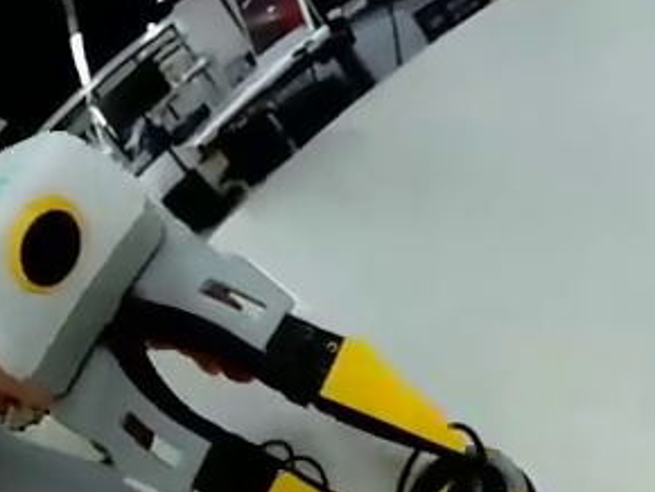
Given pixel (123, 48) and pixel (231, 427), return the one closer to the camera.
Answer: Pixel (231, 427).
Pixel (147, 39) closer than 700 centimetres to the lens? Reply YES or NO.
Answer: YES.
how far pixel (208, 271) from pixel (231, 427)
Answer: 14.9 centimetres.
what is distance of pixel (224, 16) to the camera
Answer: 522.7 centimetres.
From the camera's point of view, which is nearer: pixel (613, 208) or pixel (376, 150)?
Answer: Pixel (613, 208).
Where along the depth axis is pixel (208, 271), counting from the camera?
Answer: 16.4 centimetres.
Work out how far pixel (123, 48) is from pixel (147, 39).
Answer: 32.6 centimetres.
